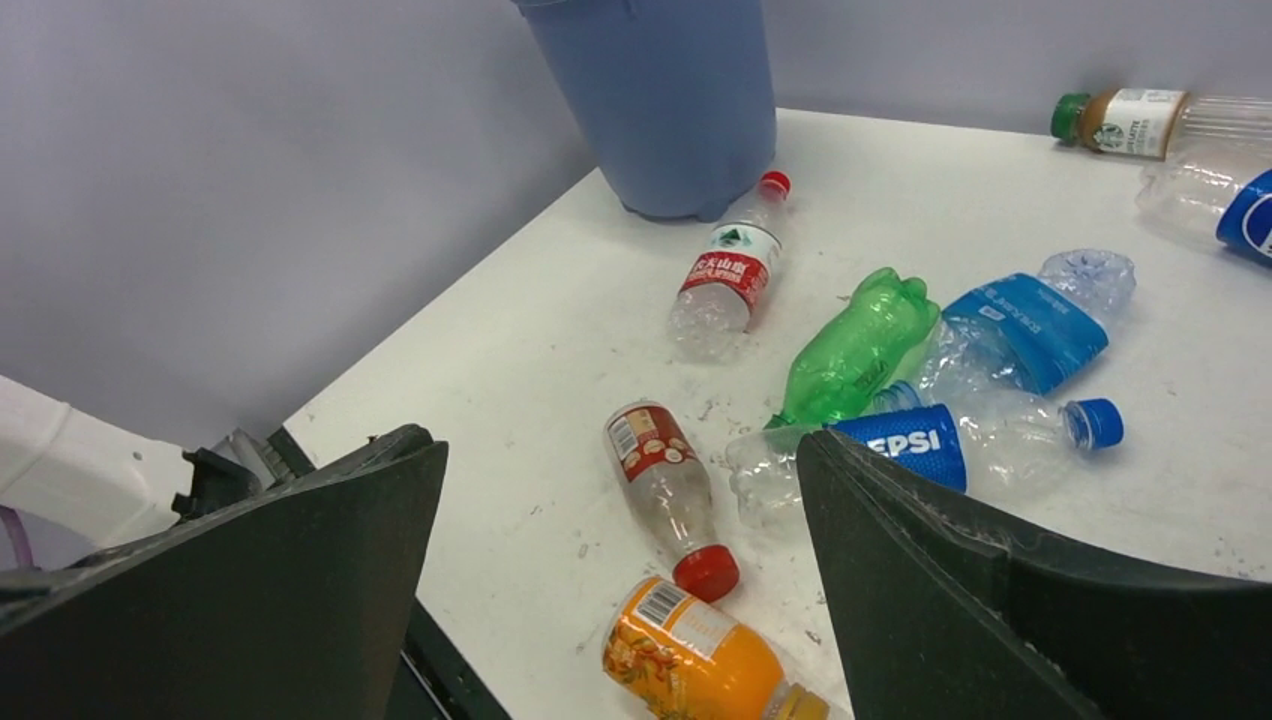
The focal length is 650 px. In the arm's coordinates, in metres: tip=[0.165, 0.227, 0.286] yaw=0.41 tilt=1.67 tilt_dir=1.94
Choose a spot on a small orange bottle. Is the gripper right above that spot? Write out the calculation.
Small orange bottle: pixel (683, 653)
Going straight down, the gripper lands: below the picture
Gap right in the picture ≈ -0.048 m
Gap up in the picture ≈ 0.042 m
Picture right, in the arm's axes = (cos(yaw), sin(yaw)) = (cos(0.41), sin(0.41)) = (0.917, 0.399)
Picture up, in the arm's axes = (-sin(yaw), cos(yaw)) = (-0.399, 0.917)
Move = gap right × picture right + gap up × picture up = -0.048 × (0.917, 0.399) + 0.042 × (-0.399, 0.917) = (-0.061, 0.019) m
New position = tip + move = (0.165, 0.227) + (-0.061, 0.019) = (0.104, 0.246) m
Distance to move = √((-0.061)² + 0.019²) = 0.064 m
Lined up (within 0.02 m)? 0.064 ≥ 0.02, so no
